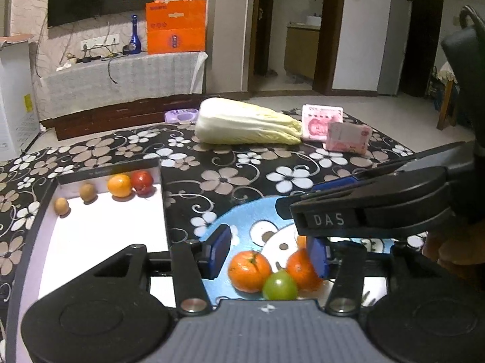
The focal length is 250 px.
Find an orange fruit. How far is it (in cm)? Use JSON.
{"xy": [249, 269], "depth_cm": 20.2}
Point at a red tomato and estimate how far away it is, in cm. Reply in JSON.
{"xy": [141, 180], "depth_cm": 30.9}
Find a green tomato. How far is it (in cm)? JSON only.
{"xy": [279, 287], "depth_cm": 19.0}
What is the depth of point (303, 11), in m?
3.152
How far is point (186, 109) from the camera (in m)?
1.721
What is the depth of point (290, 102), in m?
2.406
